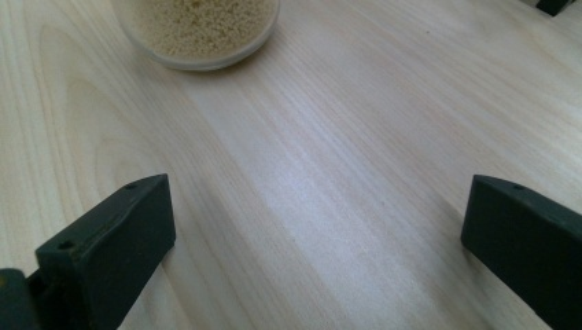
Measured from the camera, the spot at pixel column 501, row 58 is 172mm away.
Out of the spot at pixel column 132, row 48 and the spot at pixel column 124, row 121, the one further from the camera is the spot at pixel column 132, row 48.
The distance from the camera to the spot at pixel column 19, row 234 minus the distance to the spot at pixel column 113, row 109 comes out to -30mm.
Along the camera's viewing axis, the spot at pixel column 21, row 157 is 145mm out.
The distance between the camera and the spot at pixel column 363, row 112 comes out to 156mm.
